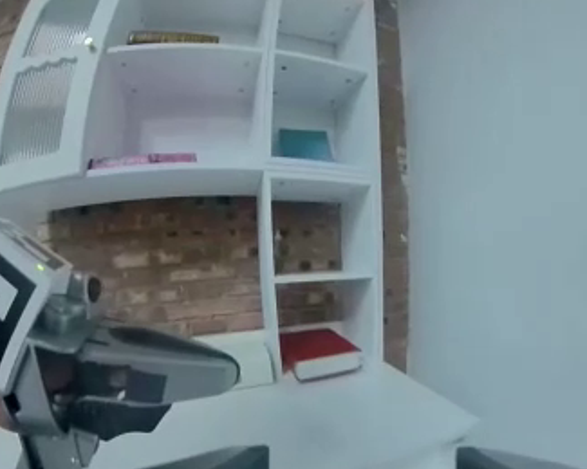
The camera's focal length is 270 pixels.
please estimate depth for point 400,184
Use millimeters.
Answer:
1087mm
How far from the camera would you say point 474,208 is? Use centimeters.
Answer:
73.6cm
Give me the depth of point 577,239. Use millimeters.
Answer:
416mm
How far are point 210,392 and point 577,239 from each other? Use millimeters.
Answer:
730mm
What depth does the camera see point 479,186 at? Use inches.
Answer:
28.3in
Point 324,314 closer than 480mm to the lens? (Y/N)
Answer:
N
